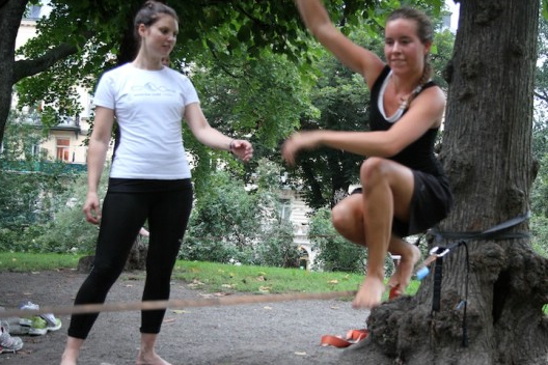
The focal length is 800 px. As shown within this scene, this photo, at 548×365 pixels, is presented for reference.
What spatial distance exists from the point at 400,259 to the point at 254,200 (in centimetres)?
1747

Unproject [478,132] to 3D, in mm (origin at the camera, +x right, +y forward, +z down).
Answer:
(1689, 6510, -415)

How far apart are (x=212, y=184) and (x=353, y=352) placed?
18.7m

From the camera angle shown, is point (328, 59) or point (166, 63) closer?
point (166, 63)

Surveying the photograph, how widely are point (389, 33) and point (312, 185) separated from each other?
3799 centimetres

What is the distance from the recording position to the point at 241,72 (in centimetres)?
2117

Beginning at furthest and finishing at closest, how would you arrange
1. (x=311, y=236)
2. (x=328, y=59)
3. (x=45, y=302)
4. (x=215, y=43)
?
(x=328, y=59), (x=311, y=236), (x=215, y=43), (x=45, y=302)

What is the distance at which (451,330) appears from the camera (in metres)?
6.24

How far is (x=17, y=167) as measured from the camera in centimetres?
3150

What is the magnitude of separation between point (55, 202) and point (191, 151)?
23.7 feet

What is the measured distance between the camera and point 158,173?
5217 millimetres

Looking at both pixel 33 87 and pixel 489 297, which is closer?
pixel 489 297

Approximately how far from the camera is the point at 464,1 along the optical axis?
6.68 metres

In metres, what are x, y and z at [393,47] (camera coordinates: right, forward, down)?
(0.62, 4.14, -0.71)

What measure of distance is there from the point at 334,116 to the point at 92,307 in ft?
118

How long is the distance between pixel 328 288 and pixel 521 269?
617cm

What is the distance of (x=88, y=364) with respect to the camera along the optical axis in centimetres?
628

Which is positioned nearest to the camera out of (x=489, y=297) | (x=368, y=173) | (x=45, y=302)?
(x=368, y=173)

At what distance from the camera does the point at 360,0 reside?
1004cm

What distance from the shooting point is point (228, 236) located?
74.0 feet

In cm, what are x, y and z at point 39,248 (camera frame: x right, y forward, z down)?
(-753, 2619, 213)

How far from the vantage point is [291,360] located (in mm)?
6588

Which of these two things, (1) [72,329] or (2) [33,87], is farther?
(2) [33,87]
